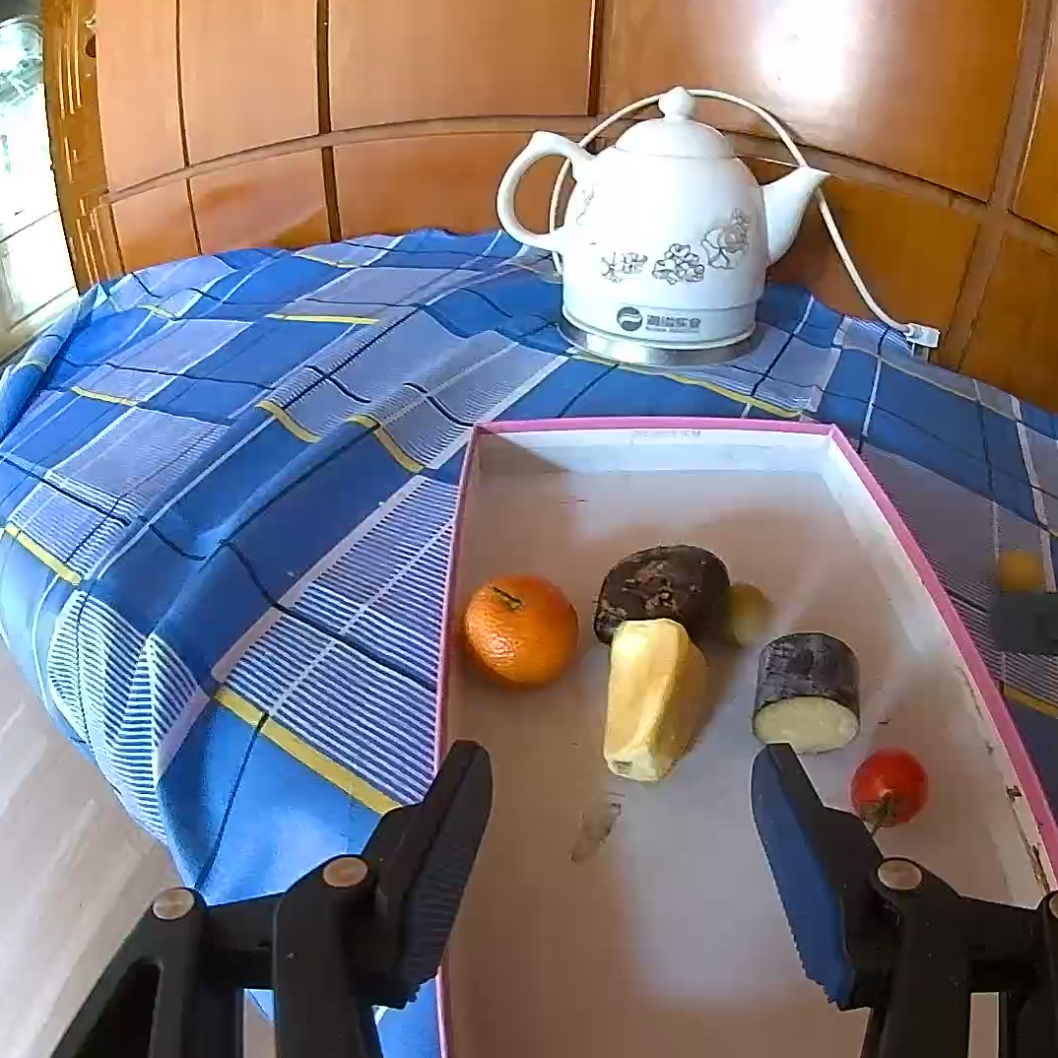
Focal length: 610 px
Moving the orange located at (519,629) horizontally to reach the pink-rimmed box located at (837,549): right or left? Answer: Right.
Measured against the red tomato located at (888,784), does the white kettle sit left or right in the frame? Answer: Left.
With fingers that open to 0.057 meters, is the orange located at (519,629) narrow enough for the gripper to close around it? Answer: Yes.
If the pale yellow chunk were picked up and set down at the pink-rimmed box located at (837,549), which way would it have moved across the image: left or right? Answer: Right.
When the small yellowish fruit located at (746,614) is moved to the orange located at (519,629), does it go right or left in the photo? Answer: Left.
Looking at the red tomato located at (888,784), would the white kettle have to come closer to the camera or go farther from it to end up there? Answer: Closer.
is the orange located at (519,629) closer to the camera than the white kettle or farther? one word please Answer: Closer.
